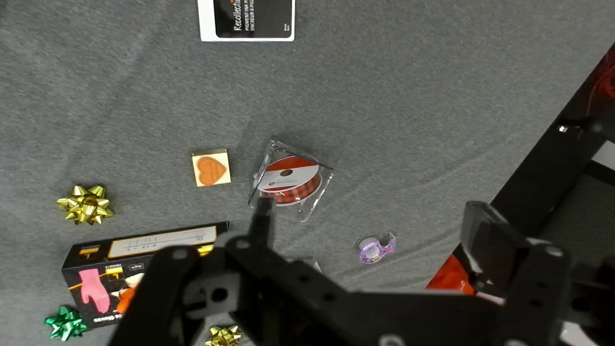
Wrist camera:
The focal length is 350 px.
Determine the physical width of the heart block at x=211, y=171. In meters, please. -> About 0.052 meters
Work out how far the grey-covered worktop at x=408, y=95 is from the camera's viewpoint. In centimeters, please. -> About 58.1 centimeters
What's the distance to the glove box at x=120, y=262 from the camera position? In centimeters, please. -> About 53.9 centimeters
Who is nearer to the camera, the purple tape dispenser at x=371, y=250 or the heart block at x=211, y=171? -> The heart block
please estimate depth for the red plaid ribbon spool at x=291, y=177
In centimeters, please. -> About 50.6 centimeters
